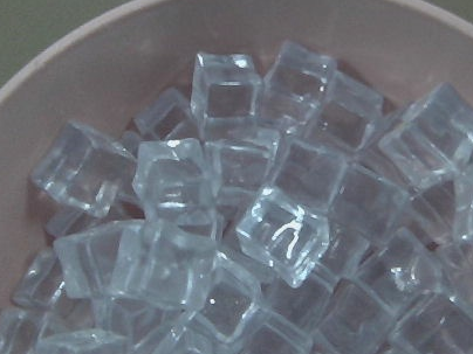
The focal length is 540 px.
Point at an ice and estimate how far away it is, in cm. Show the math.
Location: (86, 167)
Edge pixels: (64, 204), (111, 138)
Apparent size = sqrt((111 - 64)^2 + (204 - 138)^2) = 81 px
True size: about 2.6 cm
Distance = focal length * true size / apparent size = 540 * 2.6 / 81 = 17.3 cm
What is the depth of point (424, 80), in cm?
17.4
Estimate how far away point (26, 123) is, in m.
0.16
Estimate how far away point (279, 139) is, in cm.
18.2
